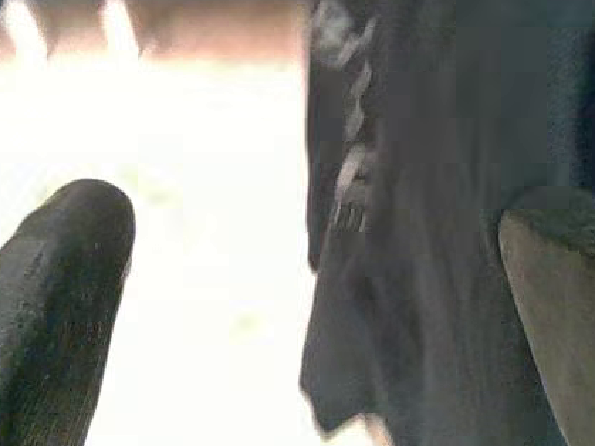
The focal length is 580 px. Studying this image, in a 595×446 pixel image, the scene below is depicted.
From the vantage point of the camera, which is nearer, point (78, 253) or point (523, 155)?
point (78, 253)

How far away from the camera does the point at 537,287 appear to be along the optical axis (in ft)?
0.293

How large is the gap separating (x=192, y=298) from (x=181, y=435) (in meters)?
0.183

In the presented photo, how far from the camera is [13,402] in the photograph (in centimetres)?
5.9

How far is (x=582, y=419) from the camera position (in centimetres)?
8.0

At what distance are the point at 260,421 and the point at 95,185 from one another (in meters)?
0.686

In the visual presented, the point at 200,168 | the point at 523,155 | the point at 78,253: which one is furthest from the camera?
the point at 200,168

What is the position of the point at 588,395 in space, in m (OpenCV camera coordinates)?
(0.038, 0.022, 0.078)

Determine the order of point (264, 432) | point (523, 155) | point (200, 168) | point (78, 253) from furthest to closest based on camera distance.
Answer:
point (200, 168) → point (264, 432) → point (523, 155) → point (78, 253)

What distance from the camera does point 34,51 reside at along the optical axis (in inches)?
41.37

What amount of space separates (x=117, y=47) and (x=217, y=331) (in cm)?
58.2

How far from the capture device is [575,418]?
8.2 cm

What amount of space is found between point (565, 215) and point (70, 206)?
7.4 centimetres

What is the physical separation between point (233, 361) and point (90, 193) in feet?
2.335

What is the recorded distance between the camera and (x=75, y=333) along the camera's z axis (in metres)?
0.072

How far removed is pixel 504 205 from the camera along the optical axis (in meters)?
0.102

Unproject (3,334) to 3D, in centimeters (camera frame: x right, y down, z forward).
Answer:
(-3.1, 1.2, 6.1)

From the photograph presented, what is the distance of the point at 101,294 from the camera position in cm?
8.0

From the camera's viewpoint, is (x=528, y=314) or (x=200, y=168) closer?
(x=528, y=314)

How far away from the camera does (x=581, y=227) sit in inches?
3.22

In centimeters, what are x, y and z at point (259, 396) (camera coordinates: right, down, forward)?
(-4.9, 22.2, 75.0)

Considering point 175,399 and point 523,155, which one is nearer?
point 523,155
